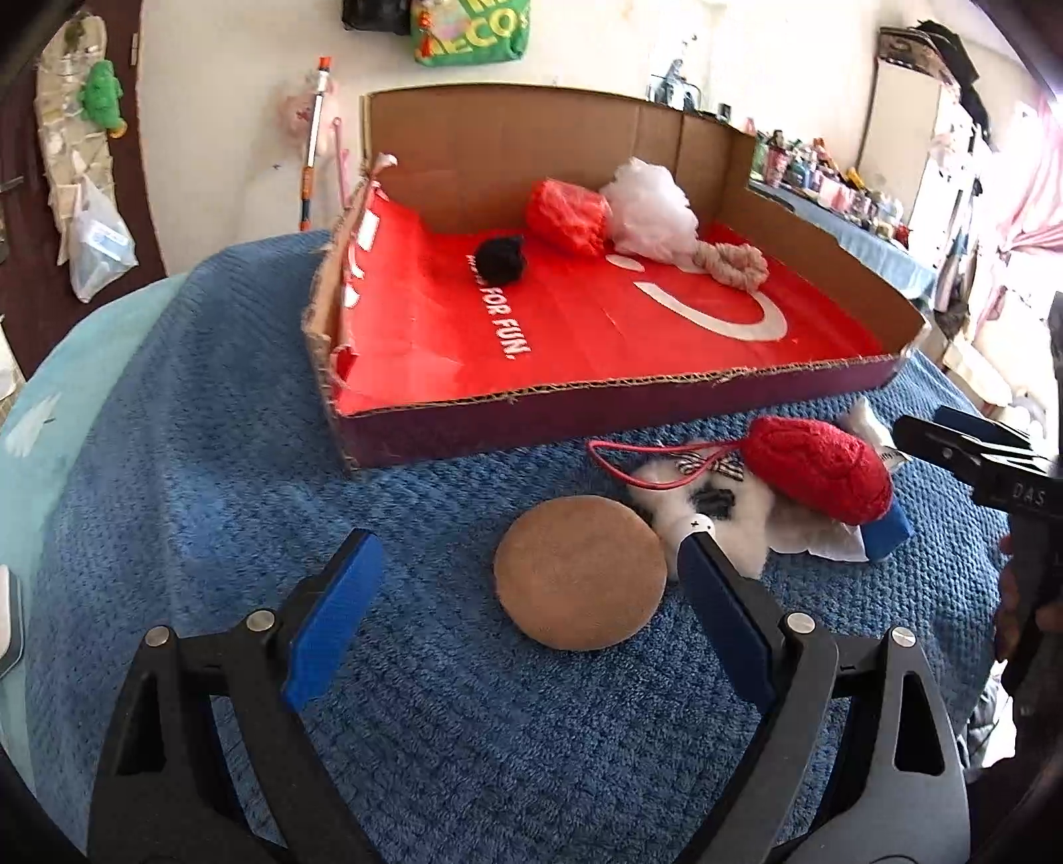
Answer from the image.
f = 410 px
> For my depth test, please say which of the red knitted ball and the white puff at (655, 212) is the farther object.
Options: the white puff | the red knitted ball
the white puff
> Does the black pompom measure less than 3 in from side to side?
Options: No | Yes
Yes
> how far the red knitted ball at (818, 469) from the black pompom at (500, 258)
Options: 4 in | 1 in | 2 in | 8 in
8 in
> Find the distance between the small white plush and the camera.
Options: 9 in | 6 in | 16 in | 27 in
6 in
> Find the distance between the beige scrunchie at (731, 265) and the white puff at (655, 212).
Options: 2 in | 6 in | 1 in | 3 in
3 in
> I'd like to know which is nearer the camera: the orange puff at (569, 213) or the cardboard box.
Options: the cardboard box | the orange puff
the cardboard box
